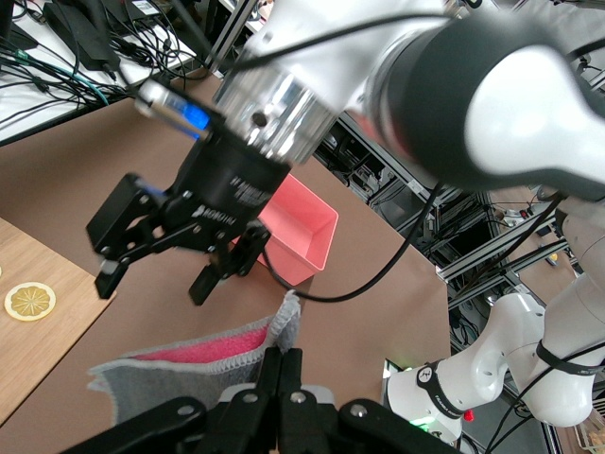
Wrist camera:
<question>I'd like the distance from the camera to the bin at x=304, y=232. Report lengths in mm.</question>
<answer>1101</answer>
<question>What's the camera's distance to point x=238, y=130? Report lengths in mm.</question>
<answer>303</answer>
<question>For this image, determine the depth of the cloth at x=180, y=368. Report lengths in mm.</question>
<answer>165</answer>
